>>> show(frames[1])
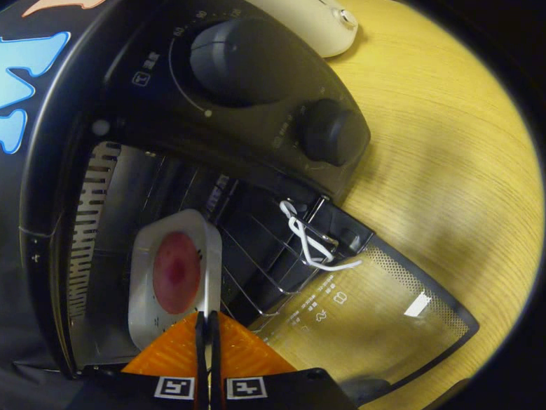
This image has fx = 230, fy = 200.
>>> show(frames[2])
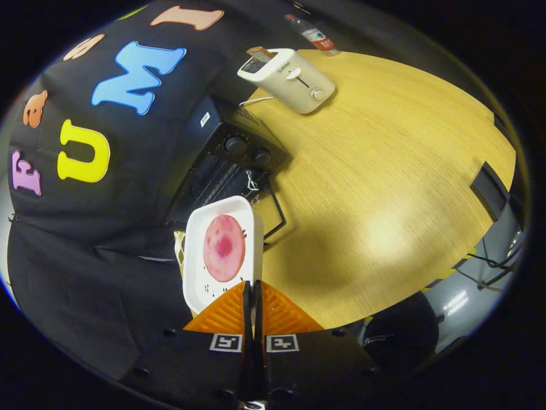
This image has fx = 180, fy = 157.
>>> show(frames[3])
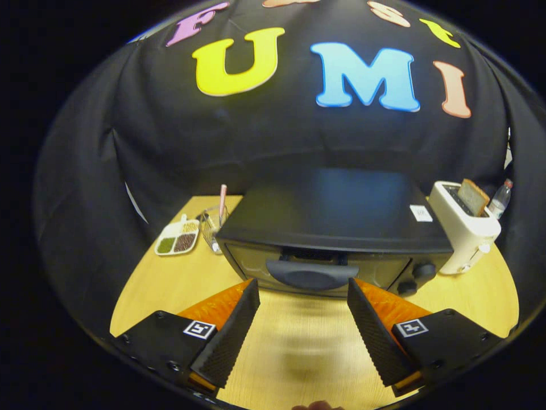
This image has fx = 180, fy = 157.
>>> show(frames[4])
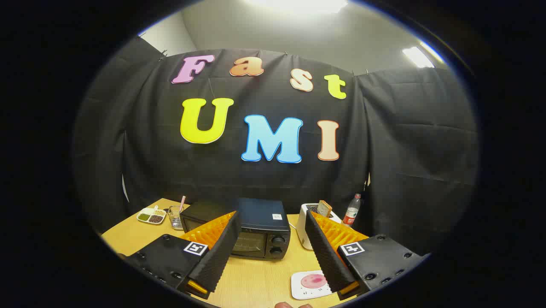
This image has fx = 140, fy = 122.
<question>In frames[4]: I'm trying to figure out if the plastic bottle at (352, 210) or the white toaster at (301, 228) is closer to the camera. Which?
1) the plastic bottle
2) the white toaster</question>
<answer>2</answer>
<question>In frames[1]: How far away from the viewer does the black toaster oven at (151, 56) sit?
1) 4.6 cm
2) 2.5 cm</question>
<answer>1</answer>
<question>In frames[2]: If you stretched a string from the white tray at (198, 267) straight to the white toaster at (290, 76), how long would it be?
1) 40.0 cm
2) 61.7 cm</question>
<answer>1</answer>
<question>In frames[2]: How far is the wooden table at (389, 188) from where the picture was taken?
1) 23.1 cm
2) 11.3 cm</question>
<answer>1</answer>
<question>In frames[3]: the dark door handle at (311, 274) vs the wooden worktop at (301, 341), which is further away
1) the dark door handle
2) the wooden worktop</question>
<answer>2</answer>
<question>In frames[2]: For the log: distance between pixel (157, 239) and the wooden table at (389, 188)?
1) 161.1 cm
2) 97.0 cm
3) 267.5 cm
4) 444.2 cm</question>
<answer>2</answer>
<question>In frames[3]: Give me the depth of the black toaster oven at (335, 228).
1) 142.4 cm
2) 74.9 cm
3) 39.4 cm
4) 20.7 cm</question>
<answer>4</answer>
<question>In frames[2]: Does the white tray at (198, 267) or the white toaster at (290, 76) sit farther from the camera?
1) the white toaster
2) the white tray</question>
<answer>1</answer>
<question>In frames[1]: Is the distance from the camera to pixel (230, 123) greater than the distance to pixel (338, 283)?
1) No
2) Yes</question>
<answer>1</answer>
